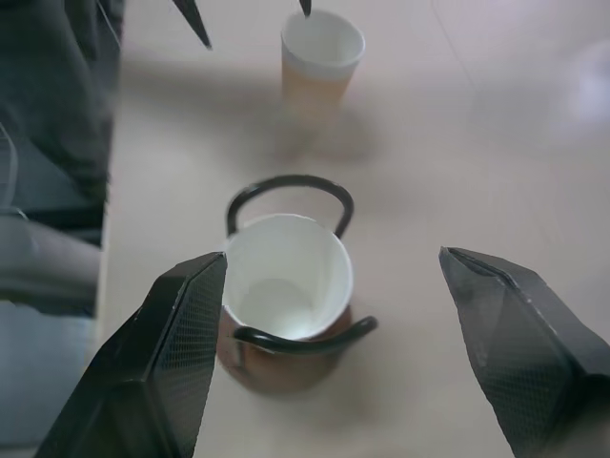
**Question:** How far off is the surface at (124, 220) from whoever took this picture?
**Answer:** The camera is 30.4 centimeters from the surface at (124, 220).

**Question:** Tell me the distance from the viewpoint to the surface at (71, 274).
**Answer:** Its depth is about 42.2 centimeters.

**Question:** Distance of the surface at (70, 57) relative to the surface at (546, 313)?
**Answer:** Looks like 93.8 centimeters.

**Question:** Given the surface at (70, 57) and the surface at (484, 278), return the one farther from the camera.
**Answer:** It would be the surface at (70, 57).

